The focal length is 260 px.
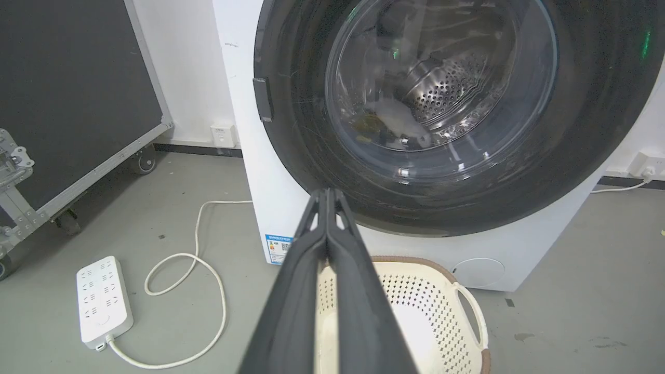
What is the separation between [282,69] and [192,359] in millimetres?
581

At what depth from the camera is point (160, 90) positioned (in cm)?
100.0

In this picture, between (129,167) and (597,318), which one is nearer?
(597,318)

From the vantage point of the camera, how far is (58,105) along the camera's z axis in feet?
2.119

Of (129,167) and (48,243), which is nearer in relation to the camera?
(48,243)

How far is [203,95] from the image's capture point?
3.295 ft

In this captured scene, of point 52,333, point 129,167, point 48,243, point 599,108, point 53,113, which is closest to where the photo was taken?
point 599,108

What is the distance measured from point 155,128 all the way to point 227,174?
0.340 metres

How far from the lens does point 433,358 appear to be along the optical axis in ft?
1.616

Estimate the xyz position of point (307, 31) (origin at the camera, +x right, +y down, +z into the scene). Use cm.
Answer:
(-2.9, -19.1, 32.2)

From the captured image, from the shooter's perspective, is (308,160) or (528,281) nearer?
(308,160)

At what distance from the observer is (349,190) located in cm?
43.2

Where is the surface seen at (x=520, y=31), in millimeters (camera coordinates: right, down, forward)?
(249, -196, 317)

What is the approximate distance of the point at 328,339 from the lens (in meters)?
0.512

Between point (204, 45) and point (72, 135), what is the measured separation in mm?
495

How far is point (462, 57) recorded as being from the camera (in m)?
0.356

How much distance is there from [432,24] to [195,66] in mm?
903

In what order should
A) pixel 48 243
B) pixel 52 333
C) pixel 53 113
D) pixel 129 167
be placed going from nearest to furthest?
pixel 52 333 → pixel 53 113 → pixel 48 243 → pixel 129 167

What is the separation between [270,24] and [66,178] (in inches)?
31.50

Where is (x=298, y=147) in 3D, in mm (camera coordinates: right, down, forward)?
(-50, -54, 406)

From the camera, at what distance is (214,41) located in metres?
0.866

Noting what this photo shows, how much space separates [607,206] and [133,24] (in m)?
1.769

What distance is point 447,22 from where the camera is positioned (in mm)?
329
